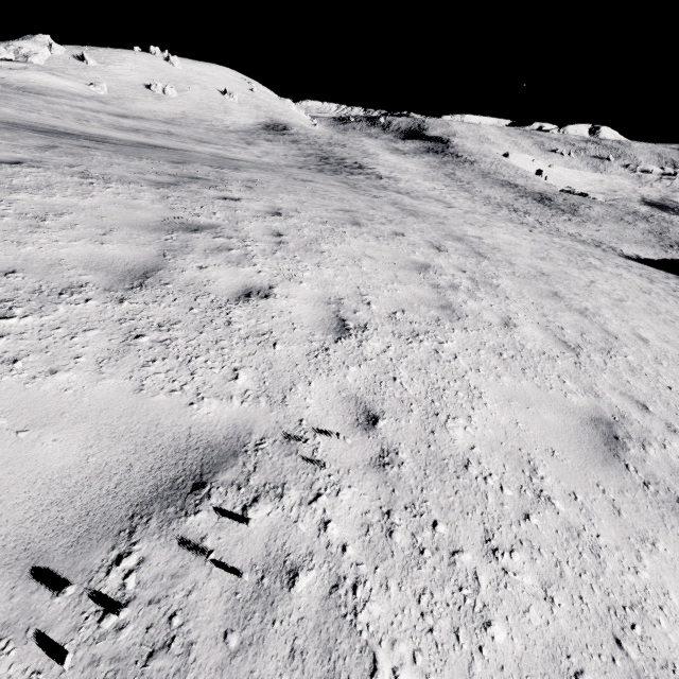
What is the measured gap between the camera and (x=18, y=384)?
214 cm

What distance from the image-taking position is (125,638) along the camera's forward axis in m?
1.37

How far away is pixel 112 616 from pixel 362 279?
4.55 m

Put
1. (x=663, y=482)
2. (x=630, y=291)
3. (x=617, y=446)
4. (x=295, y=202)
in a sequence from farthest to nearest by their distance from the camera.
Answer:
(x=630, y=291) → (x=295, y=202) → (x=617, y=446) → (x=663, y=482)

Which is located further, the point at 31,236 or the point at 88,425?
the point at 31,236

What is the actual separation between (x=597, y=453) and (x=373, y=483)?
2.53m

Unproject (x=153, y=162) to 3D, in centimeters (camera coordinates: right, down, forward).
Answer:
(-482, -458, 880)

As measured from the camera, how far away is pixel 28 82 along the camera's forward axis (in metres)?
68.7

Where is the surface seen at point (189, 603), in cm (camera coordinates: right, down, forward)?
(-67, 118, 152)

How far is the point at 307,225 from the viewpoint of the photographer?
6789 millimetres

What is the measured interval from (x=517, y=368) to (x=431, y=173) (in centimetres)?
8102

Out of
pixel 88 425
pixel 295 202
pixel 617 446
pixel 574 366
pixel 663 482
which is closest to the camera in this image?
pixel 88 425

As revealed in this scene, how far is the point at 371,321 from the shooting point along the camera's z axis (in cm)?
420

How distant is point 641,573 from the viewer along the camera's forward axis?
2334 millimetres

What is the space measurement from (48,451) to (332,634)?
69.5 inches

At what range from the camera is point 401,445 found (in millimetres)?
2672

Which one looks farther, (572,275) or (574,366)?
(572,275)

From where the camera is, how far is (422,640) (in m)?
1.65

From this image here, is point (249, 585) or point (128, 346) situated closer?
point (249, 585)

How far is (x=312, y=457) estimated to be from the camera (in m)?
2.33

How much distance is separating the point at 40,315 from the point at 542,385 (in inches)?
202

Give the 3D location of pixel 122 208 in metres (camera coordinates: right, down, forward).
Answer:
(-3.14, -1.90, 4.91)

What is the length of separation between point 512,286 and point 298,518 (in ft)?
25.4
